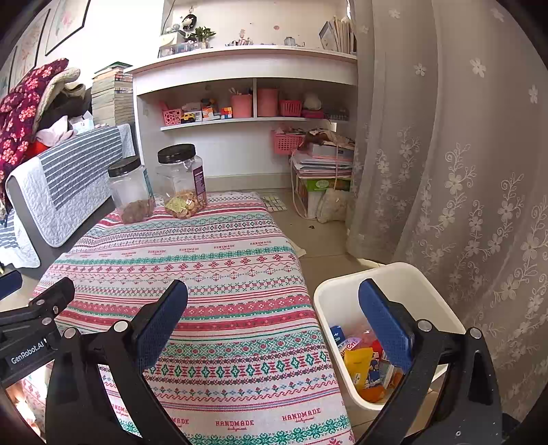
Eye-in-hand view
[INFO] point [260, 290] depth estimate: 31 cm
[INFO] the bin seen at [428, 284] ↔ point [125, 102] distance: 138 cm
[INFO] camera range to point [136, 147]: 95 cm
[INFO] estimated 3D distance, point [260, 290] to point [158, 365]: 19 cm
